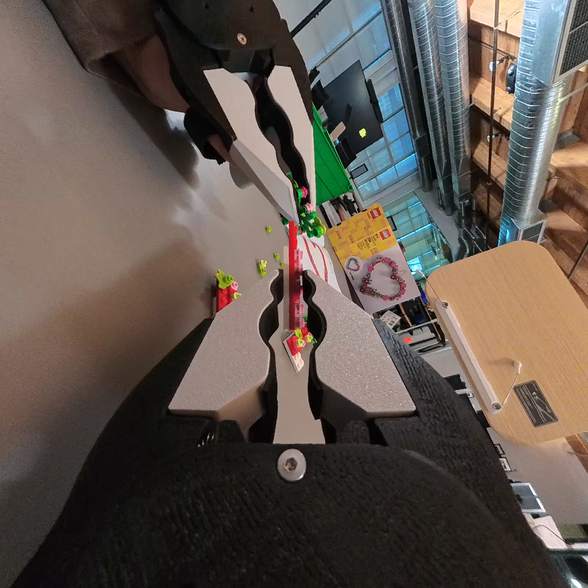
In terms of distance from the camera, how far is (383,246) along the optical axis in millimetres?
586

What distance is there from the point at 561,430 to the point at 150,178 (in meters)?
0.679

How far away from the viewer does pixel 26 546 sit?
0.071 m

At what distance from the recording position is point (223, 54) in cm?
15.0

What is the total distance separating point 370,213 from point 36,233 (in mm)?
578

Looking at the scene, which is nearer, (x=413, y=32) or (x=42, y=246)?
(x=42, y=246)

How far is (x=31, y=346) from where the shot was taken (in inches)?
3.49

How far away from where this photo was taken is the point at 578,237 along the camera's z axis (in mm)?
3652

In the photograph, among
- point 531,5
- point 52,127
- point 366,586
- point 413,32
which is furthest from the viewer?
point 413,32

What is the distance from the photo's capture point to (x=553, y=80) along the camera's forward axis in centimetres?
204.2

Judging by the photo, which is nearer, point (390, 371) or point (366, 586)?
point (366, 586)

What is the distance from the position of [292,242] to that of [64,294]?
0.108 meters

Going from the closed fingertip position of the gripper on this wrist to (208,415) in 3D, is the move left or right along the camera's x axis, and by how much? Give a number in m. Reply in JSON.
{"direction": "left", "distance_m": 0.022}

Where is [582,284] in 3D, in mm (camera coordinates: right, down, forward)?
(4577, -158, 3920)

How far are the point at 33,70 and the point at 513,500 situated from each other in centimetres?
25.5

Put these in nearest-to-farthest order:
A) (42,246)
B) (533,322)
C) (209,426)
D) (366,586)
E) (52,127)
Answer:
(366,586) → (209,426) → (42,246) → (52,127) → (533,322)

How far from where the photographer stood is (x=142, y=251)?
0.472 feet

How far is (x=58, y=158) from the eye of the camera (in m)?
0.124

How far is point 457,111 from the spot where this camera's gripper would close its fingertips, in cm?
613.7

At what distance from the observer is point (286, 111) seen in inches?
6.56

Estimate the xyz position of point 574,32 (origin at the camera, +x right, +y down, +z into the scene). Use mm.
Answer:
(2060, -1916, 1811)

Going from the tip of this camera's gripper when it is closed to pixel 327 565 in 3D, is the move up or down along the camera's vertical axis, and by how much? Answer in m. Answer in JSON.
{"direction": "down", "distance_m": 0.056}

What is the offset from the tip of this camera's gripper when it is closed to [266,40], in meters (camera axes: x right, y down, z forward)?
(-0.017, -0.150, 0.006)

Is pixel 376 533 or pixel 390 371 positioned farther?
pixel 390 371

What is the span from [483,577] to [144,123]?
27.5cm

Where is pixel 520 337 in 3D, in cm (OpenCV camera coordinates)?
(42.1, 8.2, 45.8)

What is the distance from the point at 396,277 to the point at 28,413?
62.7 centimetres
